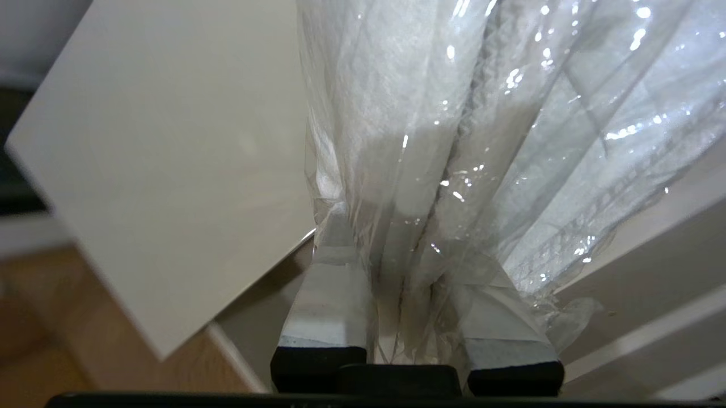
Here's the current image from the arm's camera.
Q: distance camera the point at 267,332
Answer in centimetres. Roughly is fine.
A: 54 centimetres
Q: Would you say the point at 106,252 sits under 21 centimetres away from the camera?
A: no
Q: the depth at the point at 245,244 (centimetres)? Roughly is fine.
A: 39 centimetres
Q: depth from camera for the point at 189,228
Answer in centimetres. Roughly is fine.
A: 41 centimetres
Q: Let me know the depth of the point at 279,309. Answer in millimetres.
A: 595 millimetres
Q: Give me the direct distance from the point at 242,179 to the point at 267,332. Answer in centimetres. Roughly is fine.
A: 27 centimetres
